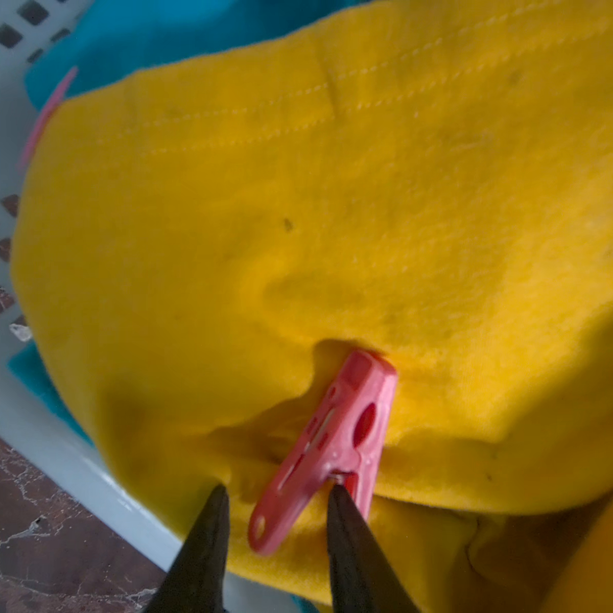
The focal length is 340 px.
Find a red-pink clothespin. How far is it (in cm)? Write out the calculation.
Pixel: (342, 439)
Edge pixels: (296, 441), (373, 488)
Apparent span = √((373 - 296)² + (488 - 441)²) = 90 px
True span ≈ 2.3 cm
Distance from the camera = focal length × true span / apparent span = 340 × 2.3 / 90 = 8.7 cm
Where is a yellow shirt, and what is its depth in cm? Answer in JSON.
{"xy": [457, 186], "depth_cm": 7.7}
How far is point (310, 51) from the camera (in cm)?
8.2
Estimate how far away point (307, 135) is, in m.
0.09
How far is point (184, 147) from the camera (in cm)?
8.4
